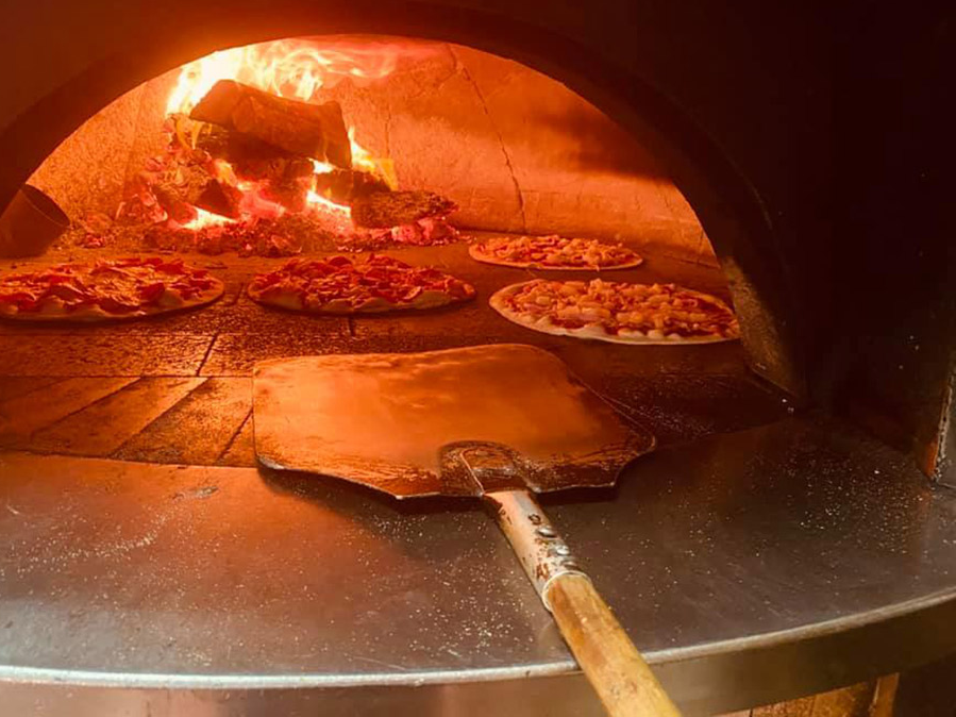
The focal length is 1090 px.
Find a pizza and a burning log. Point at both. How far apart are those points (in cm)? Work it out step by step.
Pizza: pixel (98, 292), depth ~ 130.0 cm
Burning log: pixel (278, 122), depth ~ 167.1 cm
Offset across the image ~ 31.3 cm
Depth offset = 167.1 - 130.0 = 37.1 cm
Total distance = sqrt(offset across the image**2 + depth offset**2) = sqrt(31.3**2 + 37.1**2) = 48.5 cm
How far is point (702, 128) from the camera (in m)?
1.022
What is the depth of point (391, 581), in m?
0.828
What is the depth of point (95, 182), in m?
1.799
